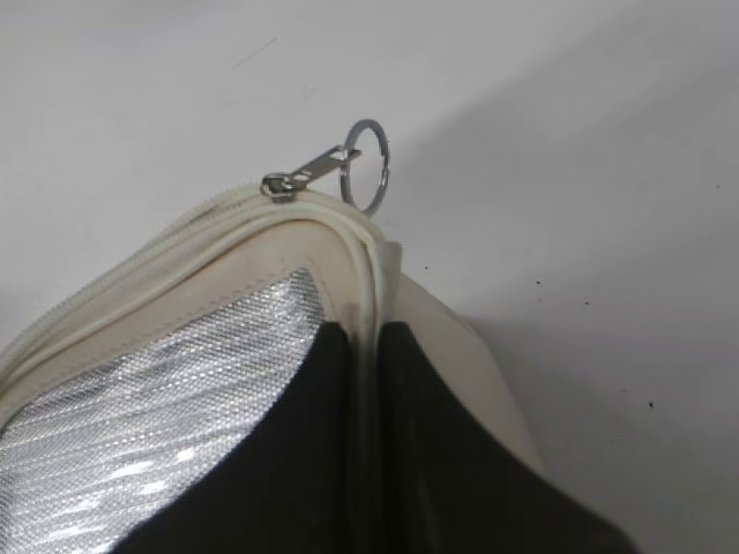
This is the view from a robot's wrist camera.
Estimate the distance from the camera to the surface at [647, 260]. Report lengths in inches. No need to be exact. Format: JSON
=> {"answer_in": 9}
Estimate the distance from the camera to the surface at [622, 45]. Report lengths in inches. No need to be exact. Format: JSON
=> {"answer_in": 10}
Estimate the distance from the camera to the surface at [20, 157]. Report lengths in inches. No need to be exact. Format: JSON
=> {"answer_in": 16}
